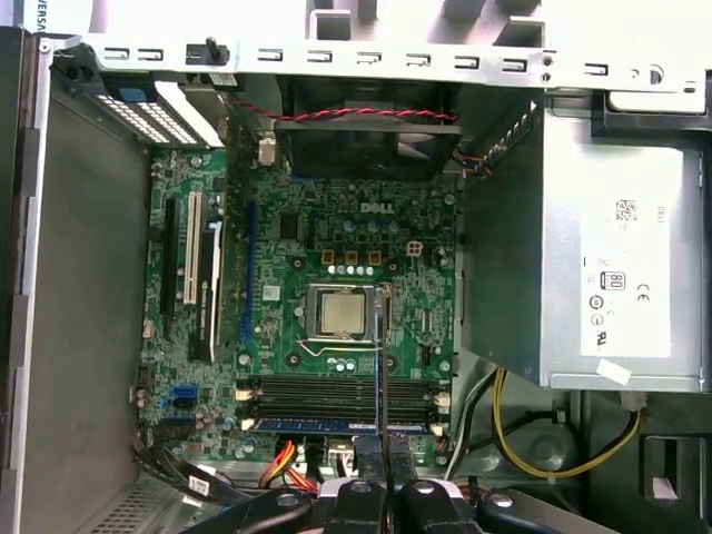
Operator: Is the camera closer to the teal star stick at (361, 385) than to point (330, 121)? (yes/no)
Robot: Not in this picture.
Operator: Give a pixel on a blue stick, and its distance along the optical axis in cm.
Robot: (334, 424), 32.6 cm
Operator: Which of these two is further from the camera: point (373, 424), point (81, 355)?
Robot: Point (373, 424).
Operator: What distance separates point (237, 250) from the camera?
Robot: 30.4 cm.
